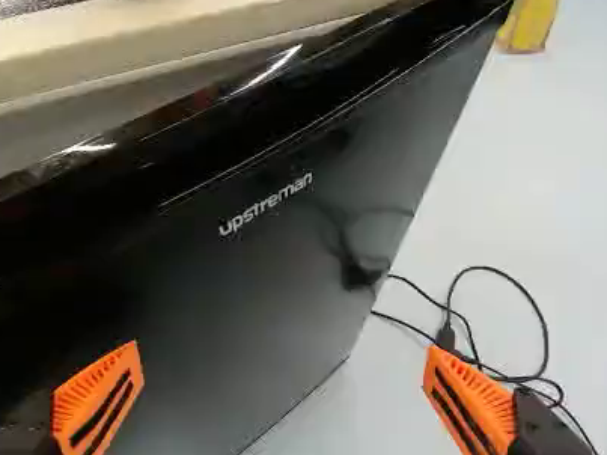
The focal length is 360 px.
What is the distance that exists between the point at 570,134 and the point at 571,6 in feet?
4.06

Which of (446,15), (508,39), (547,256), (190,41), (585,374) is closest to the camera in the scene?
(190,41)

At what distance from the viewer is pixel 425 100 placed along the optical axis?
0.30 metres

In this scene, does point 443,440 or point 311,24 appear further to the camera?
point 443,440

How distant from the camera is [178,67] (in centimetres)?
24.7

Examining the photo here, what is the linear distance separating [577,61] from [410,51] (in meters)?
2.16

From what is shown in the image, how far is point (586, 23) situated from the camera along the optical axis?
7.107 feet

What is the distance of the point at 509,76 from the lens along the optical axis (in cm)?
179.5

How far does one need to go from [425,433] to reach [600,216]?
0.99 meters

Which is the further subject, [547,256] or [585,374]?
[547,256]

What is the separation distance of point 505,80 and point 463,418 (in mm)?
1966

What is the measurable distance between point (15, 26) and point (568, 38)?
2513 millimetres

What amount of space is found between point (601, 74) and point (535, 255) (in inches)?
48.47

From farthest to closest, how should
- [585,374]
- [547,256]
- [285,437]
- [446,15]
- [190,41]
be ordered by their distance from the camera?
[547,256] → [585,374] → [285,437] → [446,15] → [190,41]

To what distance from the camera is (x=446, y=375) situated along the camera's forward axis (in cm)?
15.5

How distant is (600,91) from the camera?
1.75 meters

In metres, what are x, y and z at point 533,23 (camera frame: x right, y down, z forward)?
(1.054, -0.925, 1.857)

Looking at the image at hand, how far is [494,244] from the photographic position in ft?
3.85

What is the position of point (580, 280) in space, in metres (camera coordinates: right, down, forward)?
(0.821, 0.163, 1.104)

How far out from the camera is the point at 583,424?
842 mm

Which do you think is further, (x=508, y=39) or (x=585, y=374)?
(x=508, y=39)

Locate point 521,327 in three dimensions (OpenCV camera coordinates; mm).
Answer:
(598, 278, 997)

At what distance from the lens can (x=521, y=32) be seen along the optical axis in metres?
1.88
